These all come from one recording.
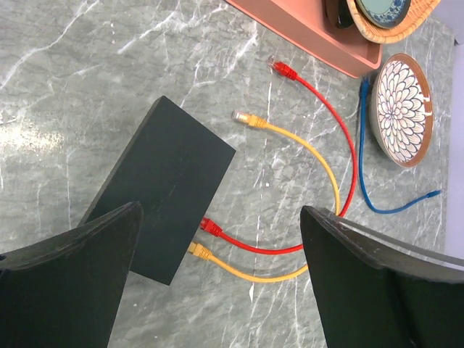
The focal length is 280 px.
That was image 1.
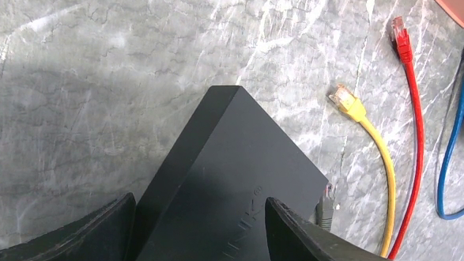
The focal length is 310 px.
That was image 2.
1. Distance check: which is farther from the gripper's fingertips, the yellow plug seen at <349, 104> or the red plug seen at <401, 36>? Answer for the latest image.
The red plug
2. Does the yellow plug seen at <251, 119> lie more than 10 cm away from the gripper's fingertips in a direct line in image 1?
Yes
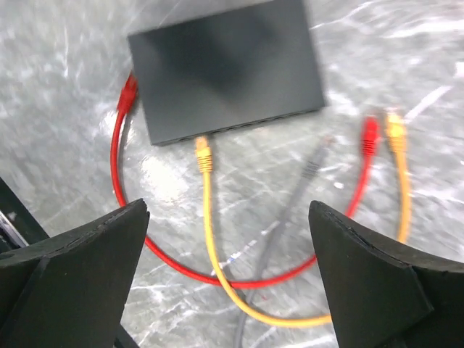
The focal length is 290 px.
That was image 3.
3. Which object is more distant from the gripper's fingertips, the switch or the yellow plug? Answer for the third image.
The switch
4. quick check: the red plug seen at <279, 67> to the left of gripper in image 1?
No
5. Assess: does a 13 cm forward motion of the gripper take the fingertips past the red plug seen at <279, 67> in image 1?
No
